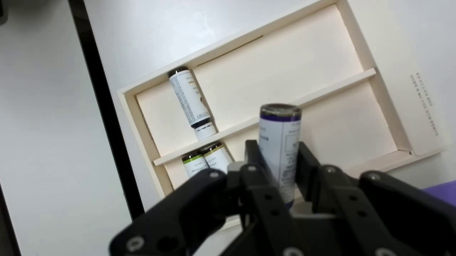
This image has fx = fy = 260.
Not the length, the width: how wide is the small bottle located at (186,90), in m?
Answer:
0.024 meters
